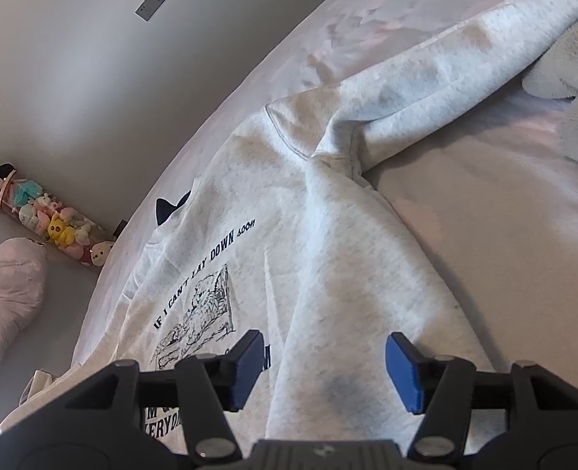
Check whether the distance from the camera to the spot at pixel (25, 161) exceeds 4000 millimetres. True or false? false
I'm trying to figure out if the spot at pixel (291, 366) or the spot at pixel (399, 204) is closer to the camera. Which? It looks like the spot at pixel (291, 366) is nearer.
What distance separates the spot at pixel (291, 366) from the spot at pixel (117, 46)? 2034 millimetres or so.
